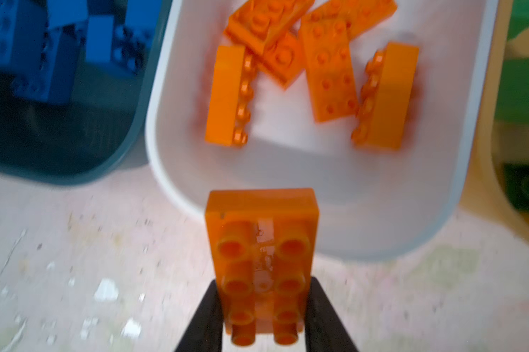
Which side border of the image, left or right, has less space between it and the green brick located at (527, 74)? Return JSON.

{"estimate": "right"}

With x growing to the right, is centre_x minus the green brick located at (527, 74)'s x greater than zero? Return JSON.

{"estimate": "no"}

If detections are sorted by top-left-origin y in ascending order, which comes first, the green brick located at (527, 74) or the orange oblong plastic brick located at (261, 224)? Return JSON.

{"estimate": "the green brick"}

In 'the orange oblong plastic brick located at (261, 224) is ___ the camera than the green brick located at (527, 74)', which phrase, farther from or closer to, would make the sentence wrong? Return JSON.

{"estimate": "farther from"}

